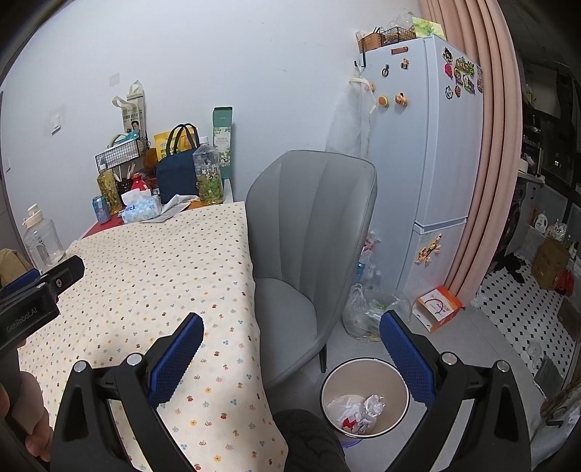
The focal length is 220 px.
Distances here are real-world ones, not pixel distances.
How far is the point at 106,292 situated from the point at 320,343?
56.9cm

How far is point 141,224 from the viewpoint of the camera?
1.976ft

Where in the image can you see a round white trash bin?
(396, 378)

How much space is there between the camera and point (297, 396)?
821 mm

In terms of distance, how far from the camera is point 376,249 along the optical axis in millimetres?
1230

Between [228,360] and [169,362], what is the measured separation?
206mm

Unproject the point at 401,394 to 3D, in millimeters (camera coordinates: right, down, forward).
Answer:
(307, 403, 463)

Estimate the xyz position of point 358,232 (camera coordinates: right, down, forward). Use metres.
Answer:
(0.150, -0.037, 0.478)

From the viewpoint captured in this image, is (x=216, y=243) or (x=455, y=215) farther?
(x=455, y=215)

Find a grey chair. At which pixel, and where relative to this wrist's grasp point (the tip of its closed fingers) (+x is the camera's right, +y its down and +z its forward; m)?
[309,232], offset (0.057, -0.087, 0.566)

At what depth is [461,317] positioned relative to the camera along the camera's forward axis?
1.072 meters

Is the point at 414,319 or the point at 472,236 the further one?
the point at 414,319

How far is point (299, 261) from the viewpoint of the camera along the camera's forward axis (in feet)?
2.476

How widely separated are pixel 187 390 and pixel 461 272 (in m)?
1.439

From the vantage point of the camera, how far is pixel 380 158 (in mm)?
1005

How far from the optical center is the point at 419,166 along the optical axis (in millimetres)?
780

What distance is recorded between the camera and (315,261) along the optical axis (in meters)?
0.680

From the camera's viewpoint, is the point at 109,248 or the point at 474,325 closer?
the point at 109,248

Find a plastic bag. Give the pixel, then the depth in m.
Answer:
(367, 312), 0.988 m

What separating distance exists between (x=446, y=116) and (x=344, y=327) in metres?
1.131
